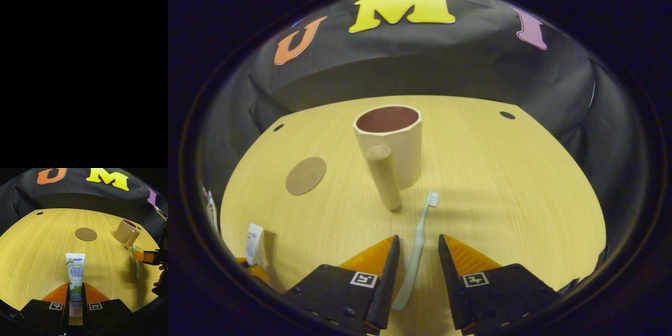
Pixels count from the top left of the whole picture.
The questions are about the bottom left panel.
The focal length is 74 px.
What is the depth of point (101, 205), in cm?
43.1
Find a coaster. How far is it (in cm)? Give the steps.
Position in the image: (86, 234)
Opposite edges: (74, 232), (97, 236)
Apparent size = sqrt((97 - 74)^2 + (236 - 232)^2) = 23 px
Real size ≈ 8.7 cm
Depth = focal length * real size / apparent size = 74 * 8.7 / 23 = 28.0 cm
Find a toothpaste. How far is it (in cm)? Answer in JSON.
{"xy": [75, 277], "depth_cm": 12.3}
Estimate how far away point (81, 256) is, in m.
0.143
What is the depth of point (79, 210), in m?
0.461
